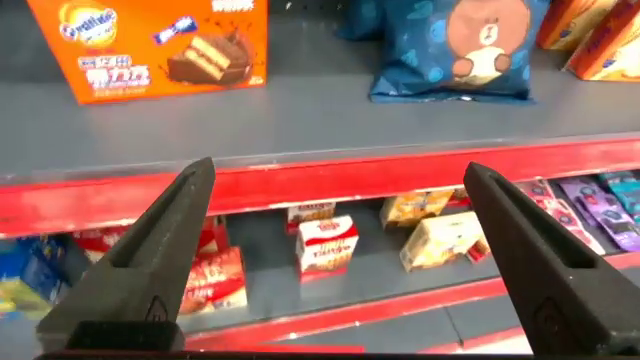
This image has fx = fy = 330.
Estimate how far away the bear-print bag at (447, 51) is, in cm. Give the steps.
True size ~ 15.2 cm
Edges: (384, 51), (530, 51)
Size in the image = 530 - 384 = 146 px
Distance = focal length * true size / size in the image = 330 * 15.2 / 146 = 34.4 cm
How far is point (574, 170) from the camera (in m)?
0.383
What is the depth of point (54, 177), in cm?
25.3
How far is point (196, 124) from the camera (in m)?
0.311
